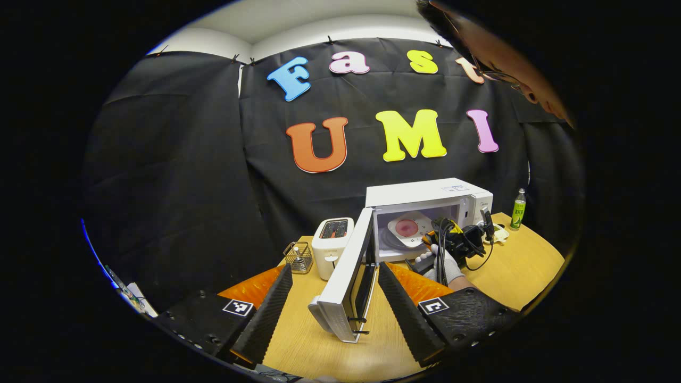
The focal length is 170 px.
Operator: How far is the spot at pixel column 395, row 130 from me, looking through this camera? A rough figure will do.
Robot: 733 mm
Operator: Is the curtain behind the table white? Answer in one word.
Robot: No
Operator: how far away is the white toaster near column 331, row 247 from the camera in this shot
A rough figure will do.
Robot: 415 mm
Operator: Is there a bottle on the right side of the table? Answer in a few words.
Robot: Yes, there is a bottle.
Operator: Range to the spot at pixel column 368, row 199? A rough figure will do.
Robot: 505 mm
Operator: i need the depth for the white microwave near column 425, row 194
A rough figure will do.
Robot: 462 mm
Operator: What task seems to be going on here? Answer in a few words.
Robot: Putting in or taking out something from a microwave
